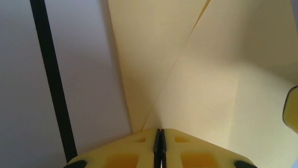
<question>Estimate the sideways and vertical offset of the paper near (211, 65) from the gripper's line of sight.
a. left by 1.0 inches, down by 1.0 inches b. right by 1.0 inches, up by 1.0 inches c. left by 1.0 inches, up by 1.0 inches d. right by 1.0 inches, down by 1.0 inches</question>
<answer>b. right by 1.0 inches, up by 1.0 inches</answer>
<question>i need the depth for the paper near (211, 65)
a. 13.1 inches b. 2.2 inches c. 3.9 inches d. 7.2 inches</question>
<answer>c. 3.9 inches</answer>
